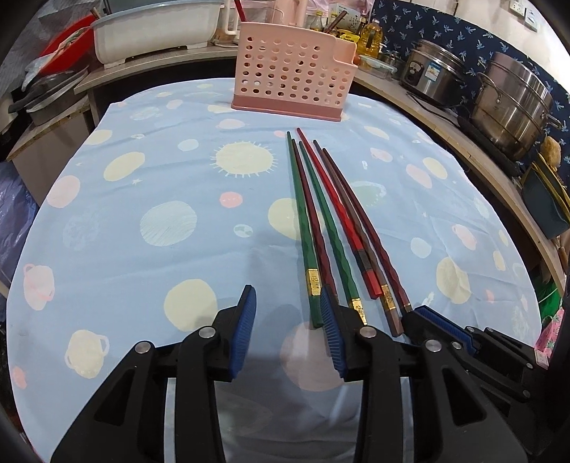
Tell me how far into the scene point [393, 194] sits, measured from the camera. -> 23.0 cm.
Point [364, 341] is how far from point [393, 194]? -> 20.2 cm.
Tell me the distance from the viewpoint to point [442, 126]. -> 44.3 cm.
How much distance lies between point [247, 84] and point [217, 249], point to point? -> 26.6 cm.
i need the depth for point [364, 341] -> 7.2 cm.
